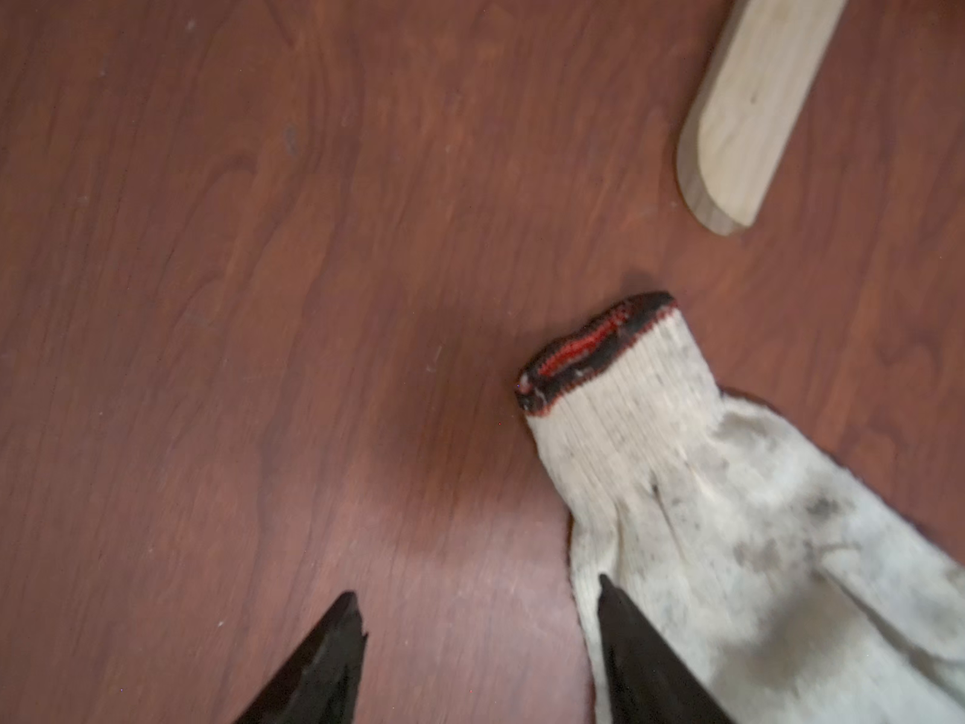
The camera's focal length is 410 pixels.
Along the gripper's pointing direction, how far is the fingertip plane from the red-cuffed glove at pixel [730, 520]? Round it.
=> 4 centimeters forward.
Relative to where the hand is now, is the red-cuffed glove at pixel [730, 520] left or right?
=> I'd say right.
